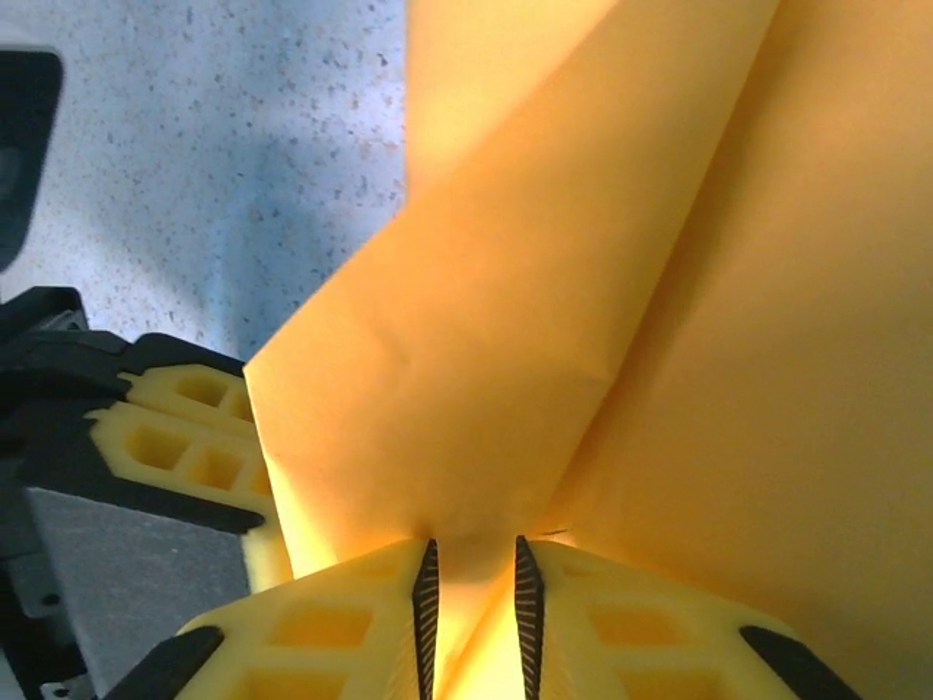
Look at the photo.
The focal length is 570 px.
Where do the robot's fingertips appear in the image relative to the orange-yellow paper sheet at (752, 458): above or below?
below
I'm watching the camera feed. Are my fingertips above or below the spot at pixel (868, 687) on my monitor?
above
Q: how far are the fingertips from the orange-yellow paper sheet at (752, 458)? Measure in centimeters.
4.5
